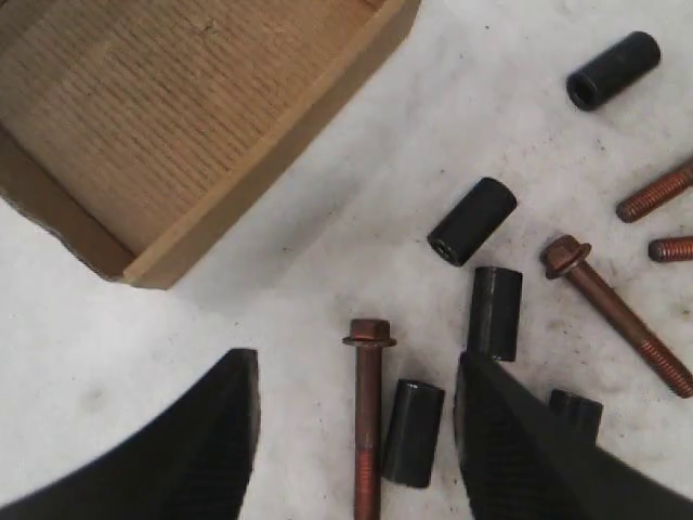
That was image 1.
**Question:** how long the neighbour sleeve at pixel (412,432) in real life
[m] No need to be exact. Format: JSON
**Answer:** {"answer_m": 0.04}

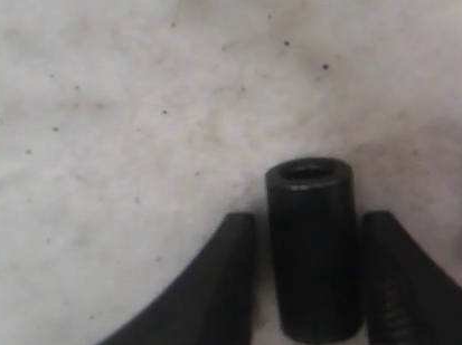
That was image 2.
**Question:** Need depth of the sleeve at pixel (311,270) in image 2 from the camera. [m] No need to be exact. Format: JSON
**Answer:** {"answer_m": 0.11}

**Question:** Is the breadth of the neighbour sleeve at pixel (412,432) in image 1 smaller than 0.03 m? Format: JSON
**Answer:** {"answer": true}

